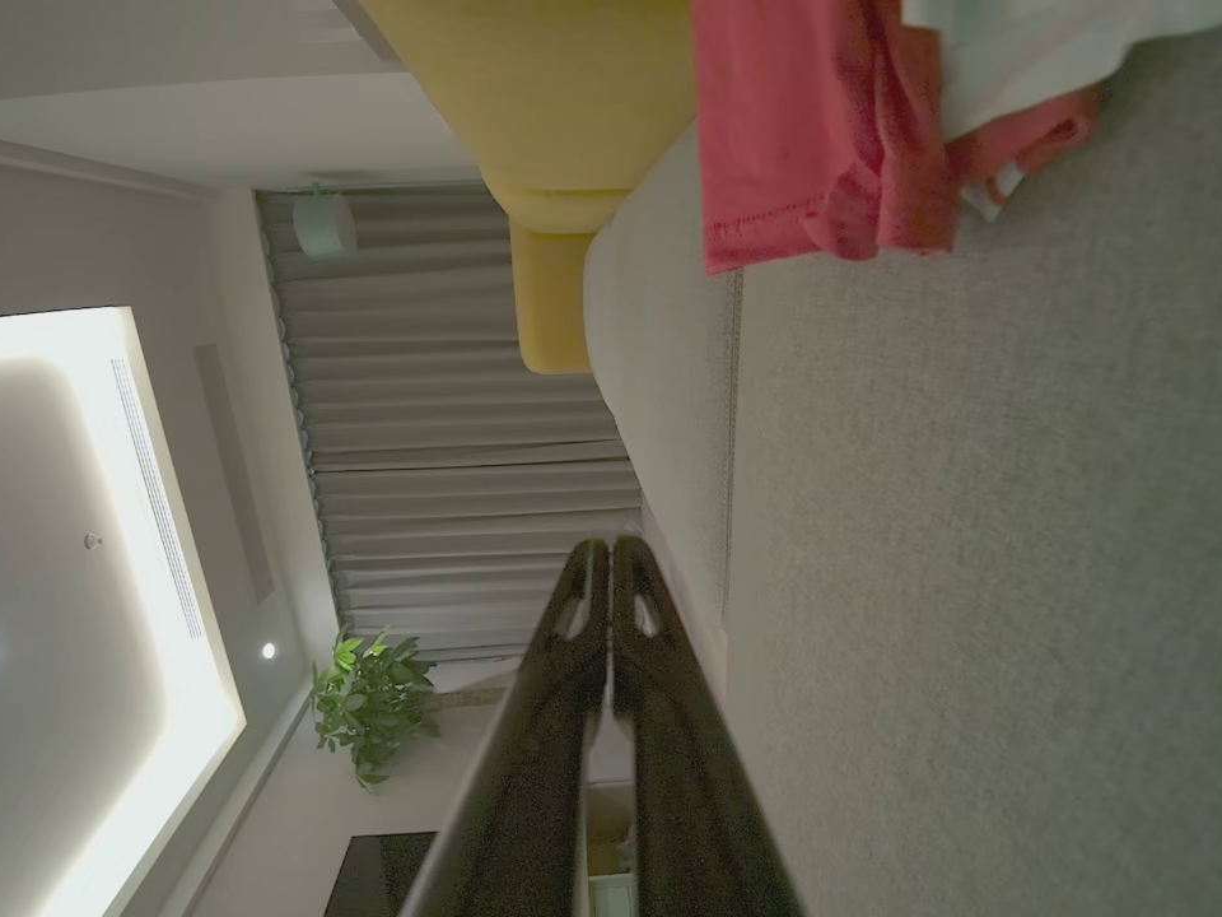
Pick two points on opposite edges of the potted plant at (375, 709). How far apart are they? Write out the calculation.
Physical size ~ 56.0 cm
Edge pixels: (316, 717), (423, 704)
Size in the image = sqrt((423 - 316)**2 + (717 - 704)**2) = 108 px
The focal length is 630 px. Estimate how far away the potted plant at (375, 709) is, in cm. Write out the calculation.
Depth = focal length * physical size / size in the image = 630 * 56.0 / 108 = 326.7 cm
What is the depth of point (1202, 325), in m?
0.104
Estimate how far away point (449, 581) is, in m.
4.081
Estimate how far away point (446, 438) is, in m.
3.773
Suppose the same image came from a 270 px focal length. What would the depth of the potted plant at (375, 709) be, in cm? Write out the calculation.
Depth = focal length * physical size / size in the image = 270 * 56.0 / 108 = 140.0 cm
